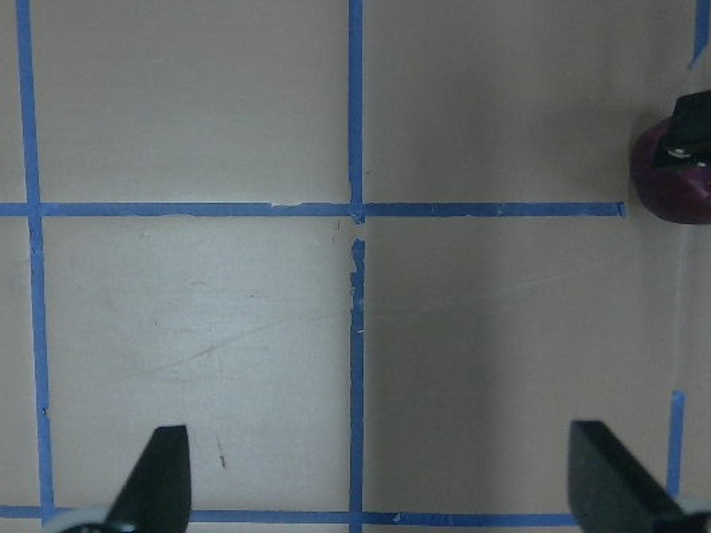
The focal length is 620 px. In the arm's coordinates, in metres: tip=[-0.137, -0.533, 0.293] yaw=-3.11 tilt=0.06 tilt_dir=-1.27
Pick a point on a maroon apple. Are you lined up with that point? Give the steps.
Maroon apple: pixel (688, 194)
Spot straight below the gripper: (353, 269)
Error right in the picture ≈ 0.204 m
Error up in the picture ≈ 0.053 m
Picture right, in the arm's axes = (cos(yaw), sin(yaw)) = (cos(-3.11), sin(-3.11)) = (-1.000, -0.032)
Picture up, in the arm's axes = (-sin(yaw), cos(yaw)) = (0.032, -1.000)
Move = error right × picture right + error up × picture up = 0.204 × (-1.000, -0.032) + 0.053 × (0.032, -1.000) = (-0.202, -0.060) m
New position = tip + move = (-0.137, -0.533) + (-0.202, -0.060) = (-0.339, -0.593) m
Length of the move = √((-0.202)² + (-0.060)²) = 0.211 m
Lined up (within 0.02 m)? 0.211 ≥ 0.02, so no
